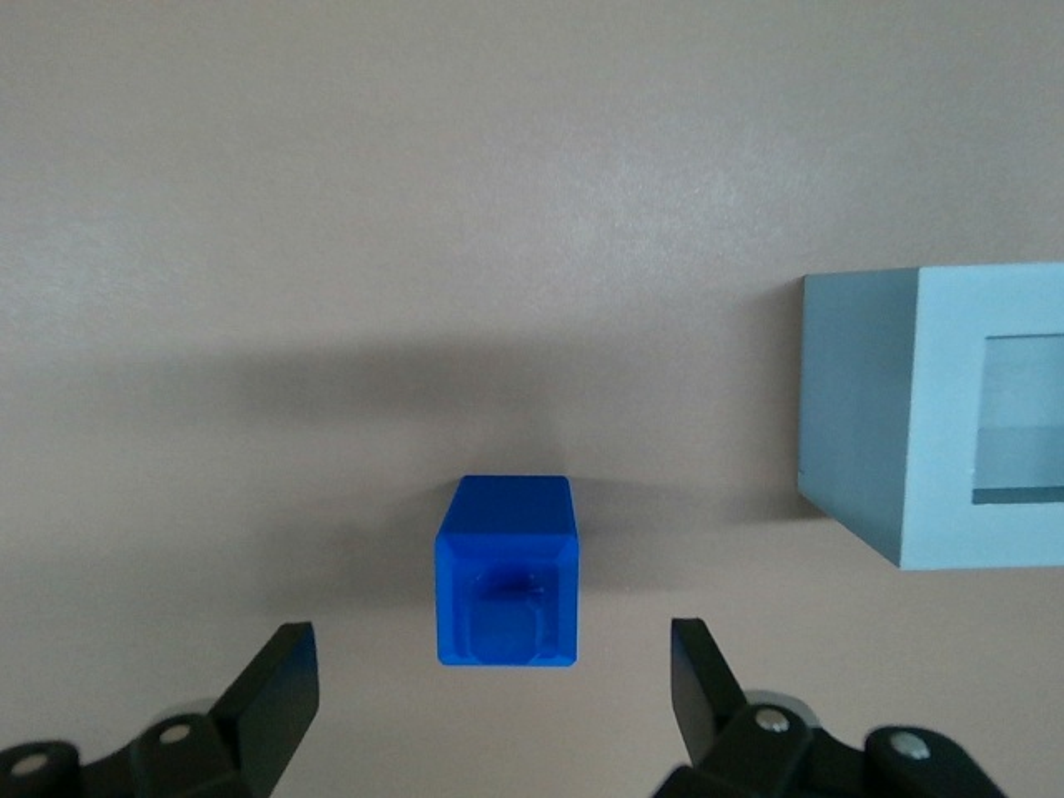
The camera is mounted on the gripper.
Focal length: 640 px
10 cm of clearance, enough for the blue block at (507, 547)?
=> yes
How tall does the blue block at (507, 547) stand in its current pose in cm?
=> 8.0 cm
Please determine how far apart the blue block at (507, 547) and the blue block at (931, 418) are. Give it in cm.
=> 13.1 cm
